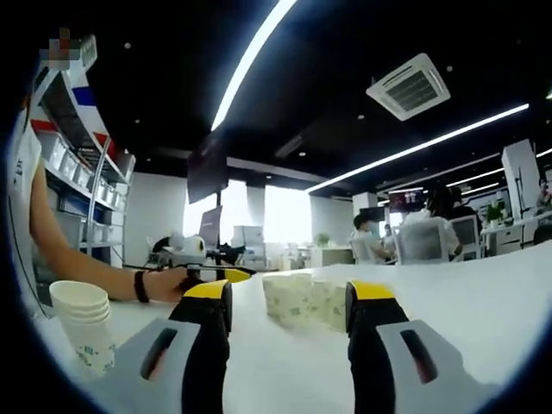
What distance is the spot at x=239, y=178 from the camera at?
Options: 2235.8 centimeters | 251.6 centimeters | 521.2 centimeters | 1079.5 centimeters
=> 521.2 centimeters
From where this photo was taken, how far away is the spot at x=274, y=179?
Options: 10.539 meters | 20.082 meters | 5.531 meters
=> 5.531 meters
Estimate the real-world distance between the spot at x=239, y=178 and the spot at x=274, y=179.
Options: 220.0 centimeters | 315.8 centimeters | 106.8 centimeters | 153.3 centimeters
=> 106.8 centimeters
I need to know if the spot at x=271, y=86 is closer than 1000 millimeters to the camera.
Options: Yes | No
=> No
